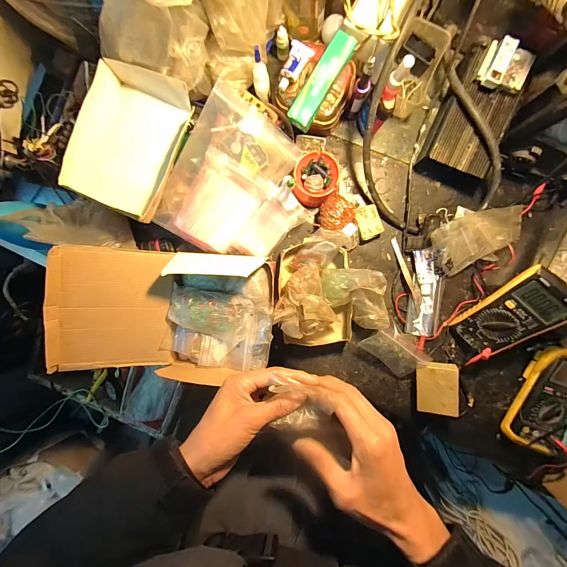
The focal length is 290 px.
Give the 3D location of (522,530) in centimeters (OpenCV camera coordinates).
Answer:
(56.6, 58.5, 69.2)

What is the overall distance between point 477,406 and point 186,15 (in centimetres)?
77.9

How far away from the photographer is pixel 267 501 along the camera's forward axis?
36.0 centimetres

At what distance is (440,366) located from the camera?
510 millimetres

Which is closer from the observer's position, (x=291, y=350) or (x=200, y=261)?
(x=200, y=261)

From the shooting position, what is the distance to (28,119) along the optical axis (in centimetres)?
53.1

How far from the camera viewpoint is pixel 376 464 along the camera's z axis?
28.3 cm

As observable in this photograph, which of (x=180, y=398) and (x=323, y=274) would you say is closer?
(x=323, y=274)

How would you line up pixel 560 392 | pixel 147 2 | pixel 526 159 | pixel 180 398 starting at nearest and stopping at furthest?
pixel 147 2 → pixel 526 159 → pixel 560 392 → pixel 180 398

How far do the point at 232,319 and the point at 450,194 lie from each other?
0.45 meters

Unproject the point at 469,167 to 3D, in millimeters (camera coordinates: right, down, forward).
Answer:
(302, -189, 474)

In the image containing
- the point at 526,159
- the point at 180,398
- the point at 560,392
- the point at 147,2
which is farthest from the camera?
the point at 180,398

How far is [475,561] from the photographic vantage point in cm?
27.7

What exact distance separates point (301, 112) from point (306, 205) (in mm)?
147

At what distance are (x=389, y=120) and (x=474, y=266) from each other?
1.004 ft

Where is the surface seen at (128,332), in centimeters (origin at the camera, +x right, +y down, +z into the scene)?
(-24.8, 7.9, 46.7)

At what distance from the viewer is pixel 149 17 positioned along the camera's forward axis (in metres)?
0.34

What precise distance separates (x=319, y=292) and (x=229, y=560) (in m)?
0.36

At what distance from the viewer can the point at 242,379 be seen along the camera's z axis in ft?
1.10

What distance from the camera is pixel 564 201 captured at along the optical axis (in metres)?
0.52

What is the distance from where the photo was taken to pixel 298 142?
1.737 ft

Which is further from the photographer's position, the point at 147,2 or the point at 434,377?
the point at 434,377

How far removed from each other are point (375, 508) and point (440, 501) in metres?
0.87
